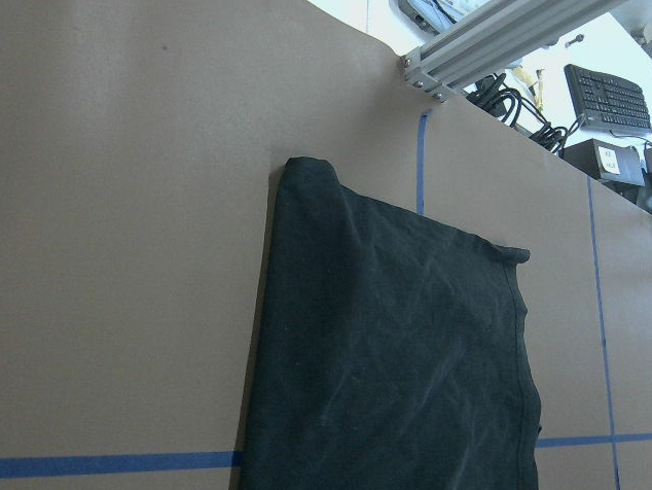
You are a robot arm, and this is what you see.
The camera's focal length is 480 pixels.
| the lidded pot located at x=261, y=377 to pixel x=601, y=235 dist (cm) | No lidded pot in view |
| aluminium rail position in the image | x=492, y=39 |
